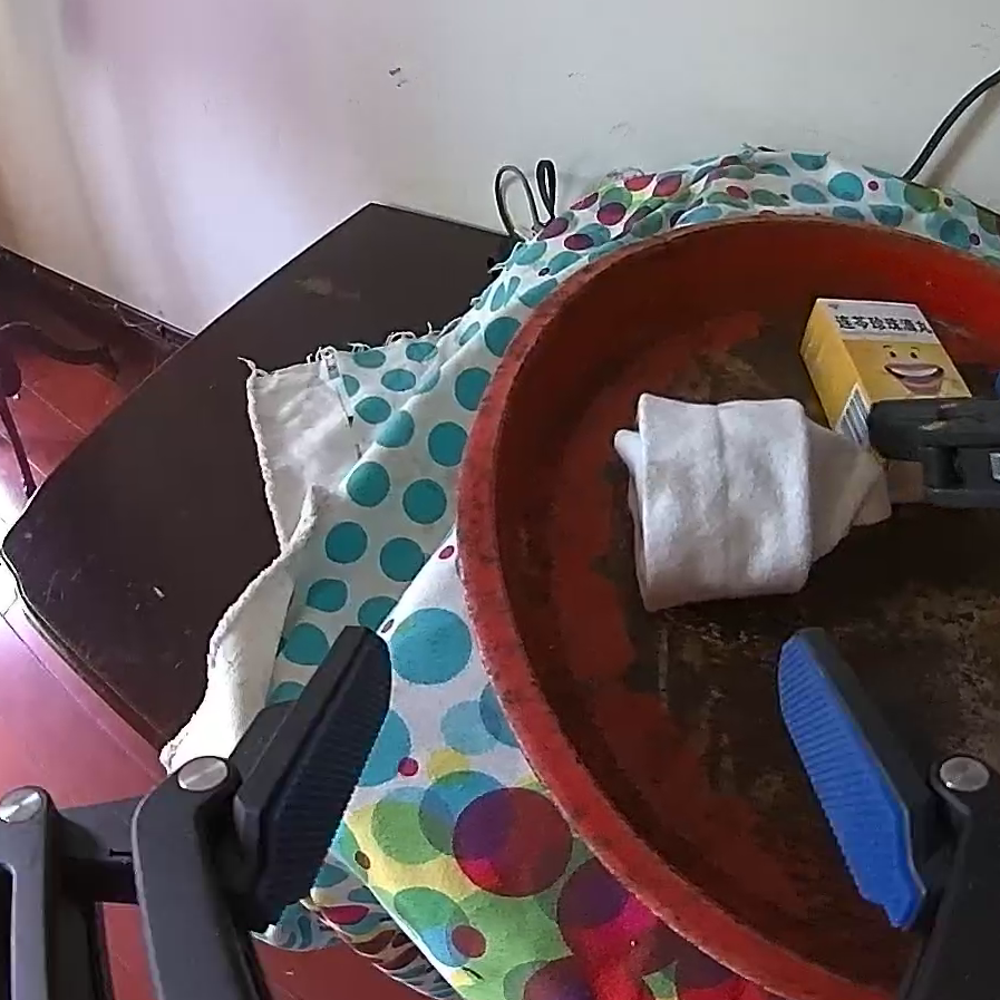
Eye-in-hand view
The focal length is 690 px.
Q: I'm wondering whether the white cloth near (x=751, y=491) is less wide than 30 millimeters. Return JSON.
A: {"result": false}
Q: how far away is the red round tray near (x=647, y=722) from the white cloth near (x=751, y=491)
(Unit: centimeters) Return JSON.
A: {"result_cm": 7.0}
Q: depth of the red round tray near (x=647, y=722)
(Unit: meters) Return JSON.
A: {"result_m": 0.175}
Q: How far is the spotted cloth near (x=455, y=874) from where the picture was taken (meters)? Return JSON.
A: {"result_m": 0.145}
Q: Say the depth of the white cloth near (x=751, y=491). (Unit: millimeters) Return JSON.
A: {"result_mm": 184}
